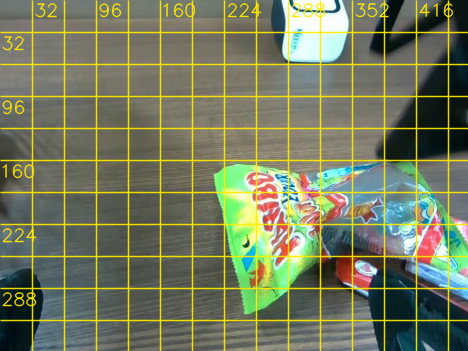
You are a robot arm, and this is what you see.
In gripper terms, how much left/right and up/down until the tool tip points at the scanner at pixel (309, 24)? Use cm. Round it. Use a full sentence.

The end effector points straight at the scanner at pixel (309, 24) after shifting 13cm right and 6cm up.

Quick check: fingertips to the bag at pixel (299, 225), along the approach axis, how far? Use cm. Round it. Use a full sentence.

Measured along the approach axis, the fingertips are short of the bag at pixel (299, 225) by 11cm.

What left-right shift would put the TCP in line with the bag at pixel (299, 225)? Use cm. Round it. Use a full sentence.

The left-right offset of the bag at pixel (299, 225) with respect to the end effector is 6cm right.

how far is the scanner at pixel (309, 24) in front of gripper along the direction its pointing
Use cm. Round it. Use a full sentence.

Moving straight along its axis, the tool tip reaches the level of the scanner at pixel (309, 24) after 41cm.

